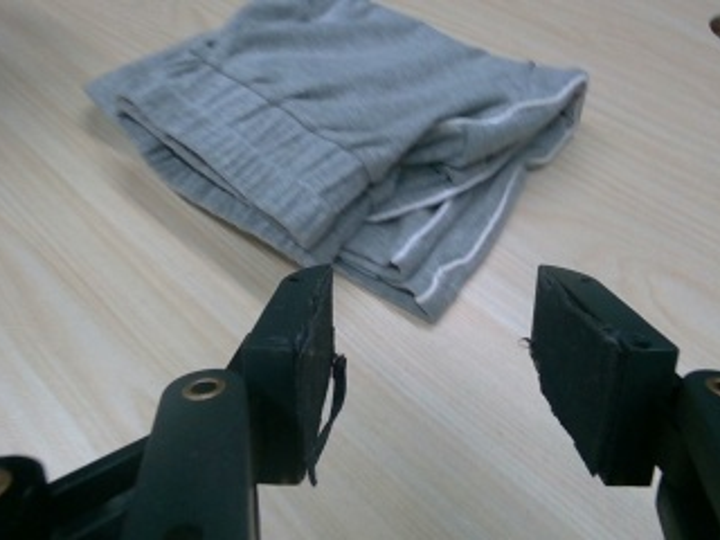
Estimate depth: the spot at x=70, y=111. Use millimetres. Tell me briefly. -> Close to 302mm.
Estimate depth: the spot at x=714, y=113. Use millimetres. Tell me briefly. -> Close to 291mm.
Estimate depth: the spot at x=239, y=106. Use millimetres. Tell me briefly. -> Close to 227mm.
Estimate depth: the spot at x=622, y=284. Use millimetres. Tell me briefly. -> Close to 222mm.
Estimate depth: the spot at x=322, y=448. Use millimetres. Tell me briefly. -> Close to 184mm.
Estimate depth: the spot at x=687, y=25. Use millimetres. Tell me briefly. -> Close to 349mm.
